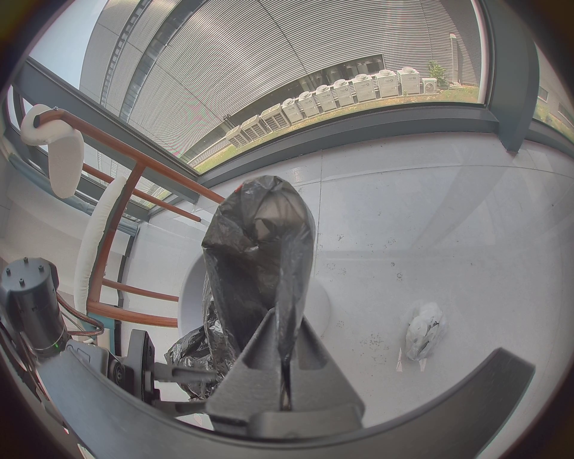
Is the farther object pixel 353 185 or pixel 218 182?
pixel 218 182

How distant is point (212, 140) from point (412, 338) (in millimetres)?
910

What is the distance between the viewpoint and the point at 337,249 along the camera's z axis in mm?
363

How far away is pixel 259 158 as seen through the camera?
1.906ft

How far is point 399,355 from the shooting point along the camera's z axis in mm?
212

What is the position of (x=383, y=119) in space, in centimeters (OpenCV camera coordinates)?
(28.9, -32.9, 35.4)

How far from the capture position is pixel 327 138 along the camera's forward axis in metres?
0.447

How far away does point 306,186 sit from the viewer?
477mm

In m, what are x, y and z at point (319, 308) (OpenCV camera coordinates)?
(0.074, 0.177, 0.324)

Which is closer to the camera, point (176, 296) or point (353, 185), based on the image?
point (353, 185)

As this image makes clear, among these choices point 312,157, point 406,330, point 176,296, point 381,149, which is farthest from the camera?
point 176,296

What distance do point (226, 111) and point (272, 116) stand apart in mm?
175

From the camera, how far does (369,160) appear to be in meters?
0.397

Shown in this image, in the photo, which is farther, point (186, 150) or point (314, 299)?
point (186, 150)

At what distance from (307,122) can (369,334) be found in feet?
2.117

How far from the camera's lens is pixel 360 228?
0.351 metres

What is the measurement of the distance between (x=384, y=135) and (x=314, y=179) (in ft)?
0.868

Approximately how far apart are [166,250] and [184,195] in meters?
0.443

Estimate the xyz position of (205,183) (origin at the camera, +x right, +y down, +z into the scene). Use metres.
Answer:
(-0.454, -0.260, 0.790)

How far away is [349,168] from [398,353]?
476 millimetres

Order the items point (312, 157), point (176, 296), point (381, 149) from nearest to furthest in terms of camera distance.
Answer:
point (381, 149)
point (312, 157)
point (176, 296)

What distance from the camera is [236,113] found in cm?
47.3

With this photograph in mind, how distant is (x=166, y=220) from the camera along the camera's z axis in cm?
111.4
